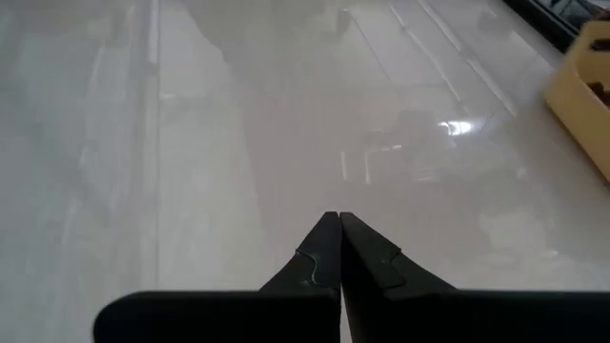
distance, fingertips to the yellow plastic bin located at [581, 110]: 246 mm
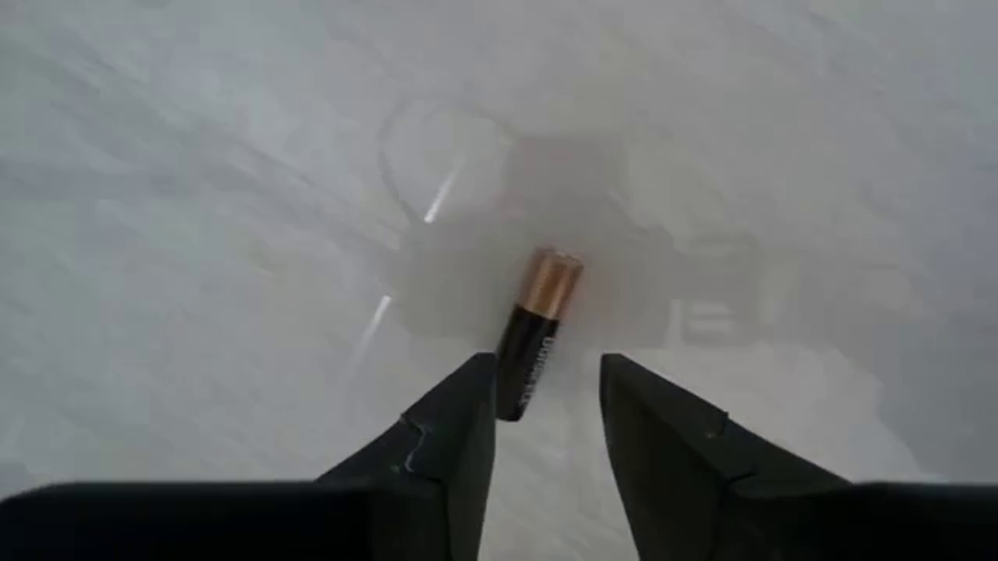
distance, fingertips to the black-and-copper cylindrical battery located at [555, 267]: 36 mm
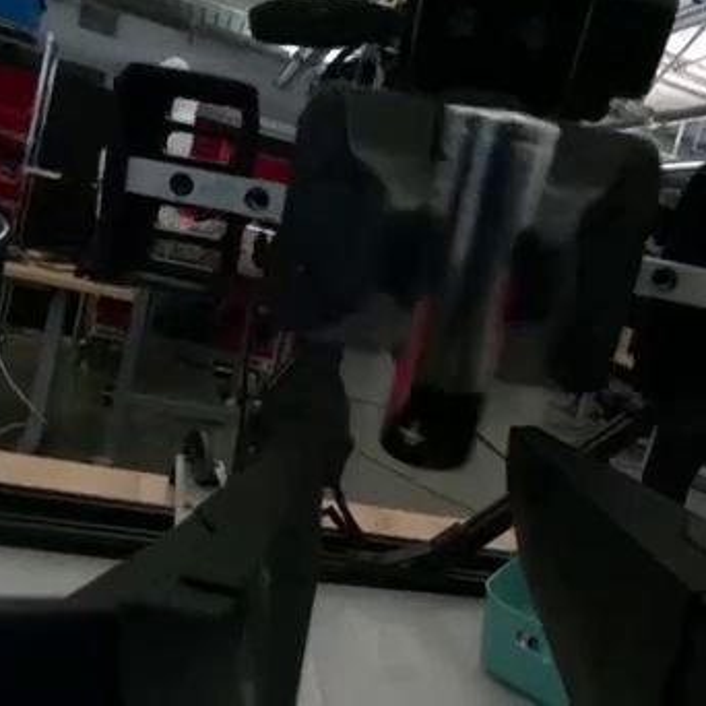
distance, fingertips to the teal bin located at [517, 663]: 432 mm
